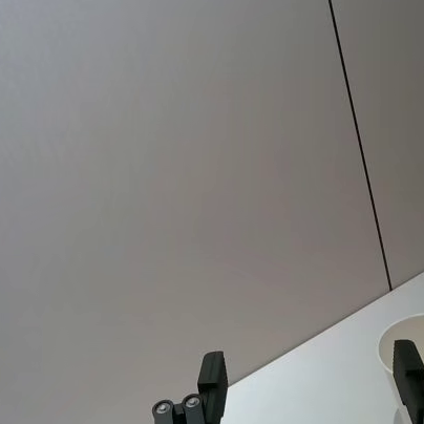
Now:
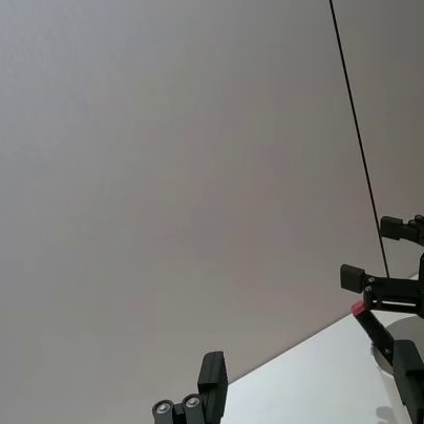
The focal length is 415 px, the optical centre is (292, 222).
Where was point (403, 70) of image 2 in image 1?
[403, 72]
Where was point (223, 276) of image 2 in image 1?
[224, 277]
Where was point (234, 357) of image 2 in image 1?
[234, 358]
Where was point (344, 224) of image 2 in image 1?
[345, 224]
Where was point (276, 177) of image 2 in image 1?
[277, 178]
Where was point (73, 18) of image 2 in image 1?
[76, 21]
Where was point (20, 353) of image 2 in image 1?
[23, 353]
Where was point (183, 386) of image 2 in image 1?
[185, 387]
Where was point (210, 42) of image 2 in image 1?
[211, 44]
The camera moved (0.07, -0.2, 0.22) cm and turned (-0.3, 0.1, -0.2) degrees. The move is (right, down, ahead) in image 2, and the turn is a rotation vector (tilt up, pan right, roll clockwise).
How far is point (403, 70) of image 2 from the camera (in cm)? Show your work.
Same point in image 1: (403, 72)
Lens distortion: small
With the camera's turn undone = (403, 72) rotated by (0.3, -0.1, 0.2) degrees = (403, 70)
Parallax in x = 403 - 403 = 0 px, too small to triangulate
Estimated depth ~ 57.9 cm
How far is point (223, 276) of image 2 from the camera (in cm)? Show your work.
Same point in image 1: (224, 277)
Lens distortion: small
With the camera's turn undone = (224, 277) rotated by (0.3, -0.1, 0.2) degrees = (223, 275)
Parallax in y = 275 - 276 = -1 px, too small to triangulate
Estimated depth ~ 51.3 cm
